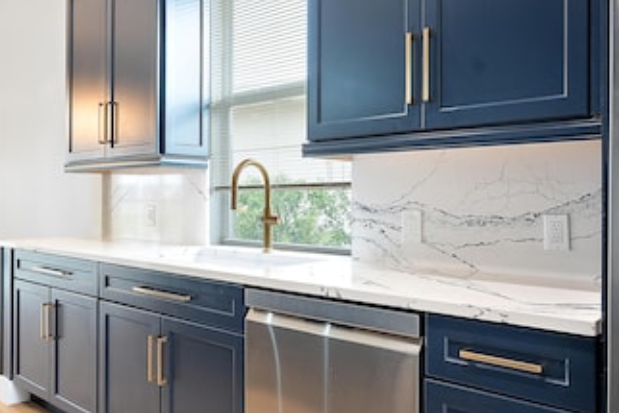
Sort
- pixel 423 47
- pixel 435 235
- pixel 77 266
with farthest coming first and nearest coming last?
pixel 77 266, pixel 435 235, pixel 423 47

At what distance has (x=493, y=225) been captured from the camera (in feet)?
6.73

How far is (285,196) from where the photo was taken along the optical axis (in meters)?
2.87

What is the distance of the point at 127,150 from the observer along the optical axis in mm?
2974

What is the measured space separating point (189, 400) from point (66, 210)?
2.37 metres

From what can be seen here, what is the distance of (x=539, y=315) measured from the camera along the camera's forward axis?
54.8 inches

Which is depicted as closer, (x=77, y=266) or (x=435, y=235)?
(x=435, y=235)

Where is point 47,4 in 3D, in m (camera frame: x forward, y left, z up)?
(4.23, 2.02, 1.55)

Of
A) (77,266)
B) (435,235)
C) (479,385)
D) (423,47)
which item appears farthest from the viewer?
(77,266)

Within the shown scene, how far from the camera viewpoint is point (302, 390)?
5.99 ft

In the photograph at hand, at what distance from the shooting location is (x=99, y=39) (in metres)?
3.16

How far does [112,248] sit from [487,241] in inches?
71.3

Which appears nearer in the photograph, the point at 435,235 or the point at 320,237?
the point at 435,235

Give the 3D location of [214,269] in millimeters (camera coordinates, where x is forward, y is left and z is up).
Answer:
(2085, 350, -227)

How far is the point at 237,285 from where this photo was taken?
2.02m

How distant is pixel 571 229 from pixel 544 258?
120 mm

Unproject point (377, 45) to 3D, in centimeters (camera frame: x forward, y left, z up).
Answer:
(197, -21, 53)

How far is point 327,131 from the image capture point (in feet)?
6.90

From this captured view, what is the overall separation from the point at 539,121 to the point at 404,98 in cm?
42

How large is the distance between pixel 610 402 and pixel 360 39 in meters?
1.28

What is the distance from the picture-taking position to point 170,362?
7.43 ft

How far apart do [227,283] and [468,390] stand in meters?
0.88

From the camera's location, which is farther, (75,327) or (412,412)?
(75,327)
